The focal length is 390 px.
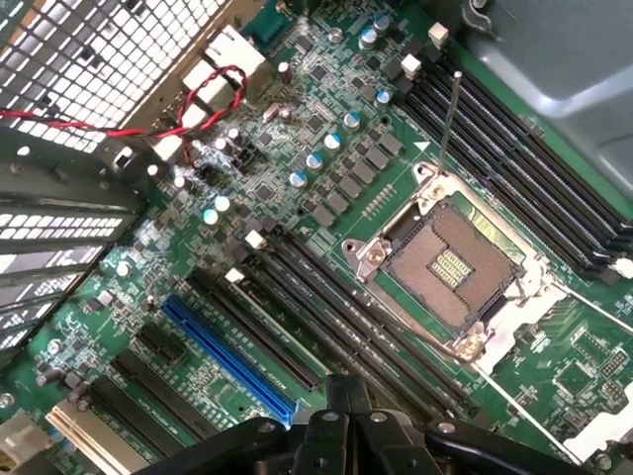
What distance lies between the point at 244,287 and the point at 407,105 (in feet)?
0.421

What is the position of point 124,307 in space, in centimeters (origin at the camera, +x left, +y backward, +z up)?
(10.6, -21.4, -3.6)

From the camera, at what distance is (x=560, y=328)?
0.688 ft

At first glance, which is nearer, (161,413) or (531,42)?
(531,42)

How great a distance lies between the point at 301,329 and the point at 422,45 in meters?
0.162

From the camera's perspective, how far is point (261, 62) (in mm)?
179

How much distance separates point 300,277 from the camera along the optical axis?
20.7 cm

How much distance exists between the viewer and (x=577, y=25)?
0.152 metres

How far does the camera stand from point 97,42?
0.426 feet

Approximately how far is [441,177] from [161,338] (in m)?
0.172

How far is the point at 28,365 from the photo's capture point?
21.6 centimetres

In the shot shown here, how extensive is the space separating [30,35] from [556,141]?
0.758ft

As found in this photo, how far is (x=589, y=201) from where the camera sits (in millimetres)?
202

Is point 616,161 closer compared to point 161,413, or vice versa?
point 616,161

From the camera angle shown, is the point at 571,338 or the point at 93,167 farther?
the point at 571,338

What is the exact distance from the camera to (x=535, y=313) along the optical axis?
19.9 cm

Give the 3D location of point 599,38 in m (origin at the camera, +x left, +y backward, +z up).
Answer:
(-0.110, -0.149, 0.079)

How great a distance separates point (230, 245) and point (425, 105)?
0.419 ft

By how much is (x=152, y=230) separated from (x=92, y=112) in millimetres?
74

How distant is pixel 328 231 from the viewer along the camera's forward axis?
21.0cm

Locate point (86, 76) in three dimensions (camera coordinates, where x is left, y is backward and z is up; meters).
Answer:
(0.081, -0.137, 0.059)
